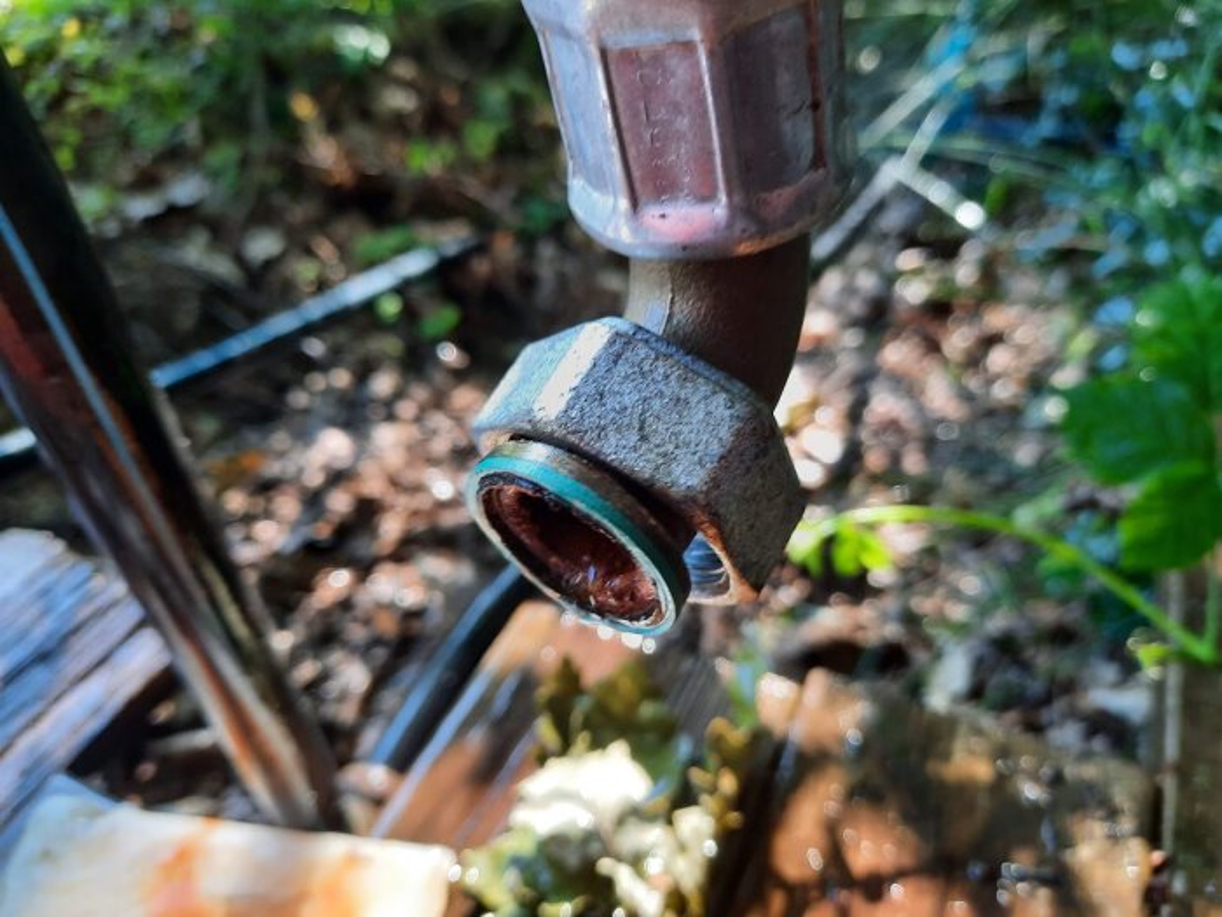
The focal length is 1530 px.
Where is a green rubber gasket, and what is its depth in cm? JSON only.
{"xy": [594, 514], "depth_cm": 13.6}
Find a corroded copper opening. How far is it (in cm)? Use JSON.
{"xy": [569, 551], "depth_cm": 15.5}
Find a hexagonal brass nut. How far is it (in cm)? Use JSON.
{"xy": [660, 437], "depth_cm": 14.0}
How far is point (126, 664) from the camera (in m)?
0.191
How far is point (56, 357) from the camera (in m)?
0.157
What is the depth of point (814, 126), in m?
0.139
